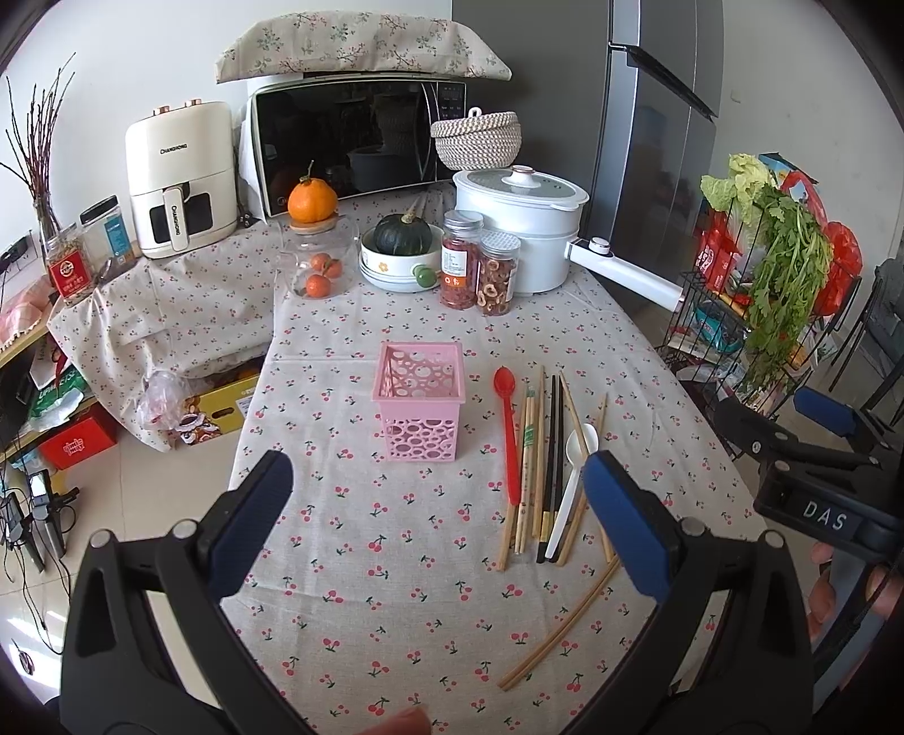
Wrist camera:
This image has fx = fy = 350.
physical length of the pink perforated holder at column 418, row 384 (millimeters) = 117
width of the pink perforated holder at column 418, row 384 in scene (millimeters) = 72
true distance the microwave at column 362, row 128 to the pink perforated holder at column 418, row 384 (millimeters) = 516
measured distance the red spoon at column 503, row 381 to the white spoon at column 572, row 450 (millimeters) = 124
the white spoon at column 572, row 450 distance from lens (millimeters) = 349
